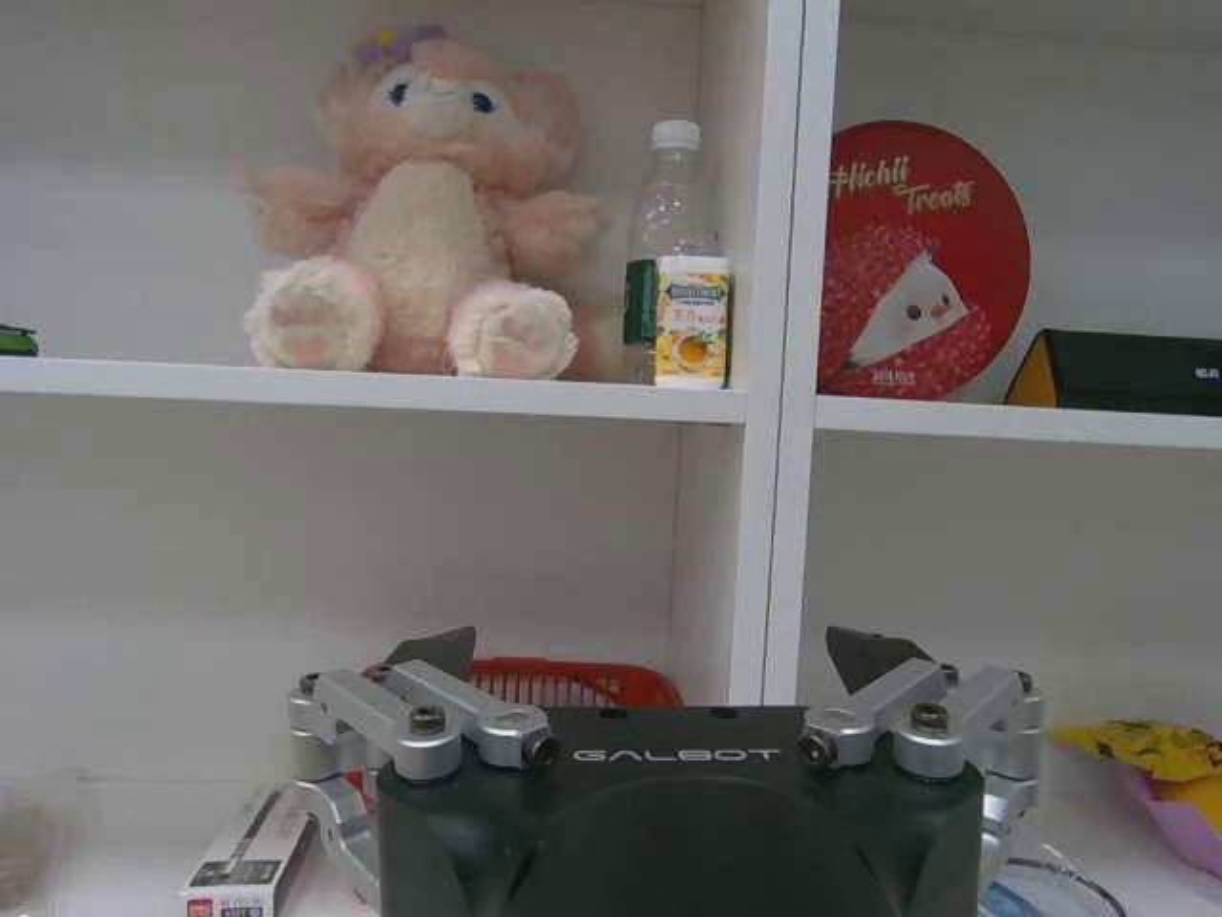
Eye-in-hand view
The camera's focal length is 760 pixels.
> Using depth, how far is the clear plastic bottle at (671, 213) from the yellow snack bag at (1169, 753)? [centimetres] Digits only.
58.0
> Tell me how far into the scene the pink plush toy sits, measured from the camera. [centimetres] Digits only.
50.6
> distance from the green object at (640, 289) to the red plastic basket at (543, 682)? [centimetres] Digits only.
34.4
